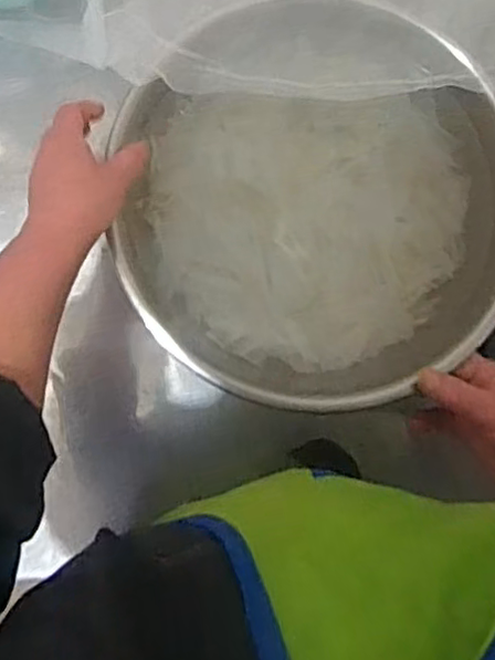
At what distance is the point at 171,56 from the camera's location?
19.79 inches

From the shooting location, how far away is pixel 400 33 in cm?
52.0

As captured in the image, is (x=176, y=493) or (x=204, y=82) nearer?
(x=204, y=82)

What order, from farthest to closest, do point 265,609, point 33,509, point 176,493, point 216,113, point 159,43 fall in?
1. point 176,493
2. point 216,113
3. point 159,43
4. point 33,509
5. point 265,609

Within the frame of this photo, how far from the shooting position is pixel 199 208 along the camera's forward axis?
0.571m

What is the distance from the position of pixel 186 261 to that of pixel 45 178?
0.515ft

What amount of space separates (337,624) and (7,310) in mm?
233

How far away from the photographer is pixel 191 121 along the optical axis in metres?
0.563

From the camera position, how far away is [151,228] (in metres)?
0.577

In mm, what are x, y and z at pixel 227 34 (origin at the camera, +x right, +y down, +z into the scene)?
(-17, -243, 513)

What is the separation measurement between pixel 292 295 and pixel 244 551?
289 mm

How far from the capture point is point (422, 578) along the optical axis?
12.04 inches

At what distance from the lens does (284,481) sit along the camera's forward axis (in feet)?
1.366

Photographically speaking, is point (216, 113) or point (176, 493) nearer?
point (216, 113)

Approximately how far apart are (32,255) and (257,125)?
250 mm

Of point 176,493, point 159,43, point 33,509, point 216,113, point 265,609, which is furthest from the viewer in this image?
point 176,493

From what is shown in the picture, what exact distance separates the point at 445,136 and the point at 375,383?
0.730ft

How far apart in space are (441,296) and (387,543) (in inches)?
11.61

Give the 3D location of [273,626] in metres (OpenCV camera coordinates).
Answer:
(0.009, 0.100, 0.278)

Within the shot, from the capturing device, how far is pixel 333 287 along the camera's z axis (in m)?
0.585

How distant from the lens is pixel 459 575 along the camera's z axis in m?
0.307

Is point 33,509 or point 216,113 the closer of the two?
point 33,509

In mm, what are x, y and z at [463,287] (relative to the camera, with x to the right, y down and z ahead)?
(181, -40, 575)
